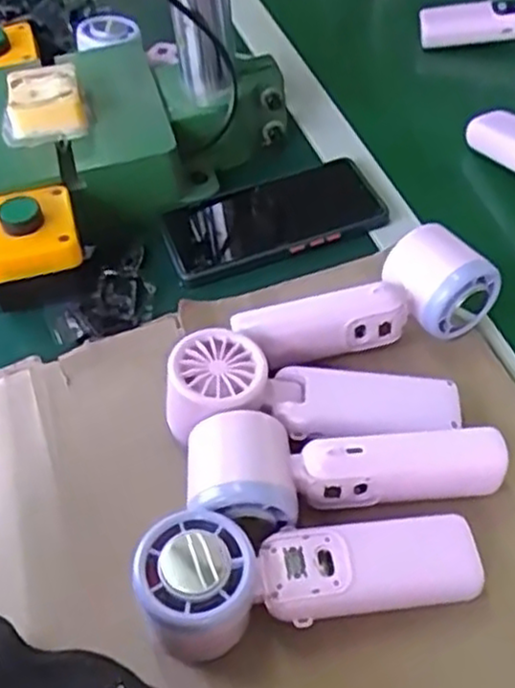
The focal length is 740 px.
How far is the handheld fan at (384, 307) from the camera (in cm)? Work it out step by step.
Endpoints: (267, 366), (487, 259)
Real size: about 15.2 cm
Size in pixels = sqrt((487 - 267)^2 + (366 - 259)^2) = 245 px
Distance from the camera = focal length * real size / size in pixels = 740 * 15.2 / 245 = 45.9 cm
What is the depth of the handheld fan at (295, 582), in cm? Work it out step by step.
Endpoints: (136, 598), (467, 521)
Real size: about 16.4 cm
Size in pixels = sqrt((467 - 136)^2 + (598 - 521)^2) = 340 px
Distance from the camera = focal length * real size / size in pixels = 740 * 16.4 / 340 = 35.7 cm
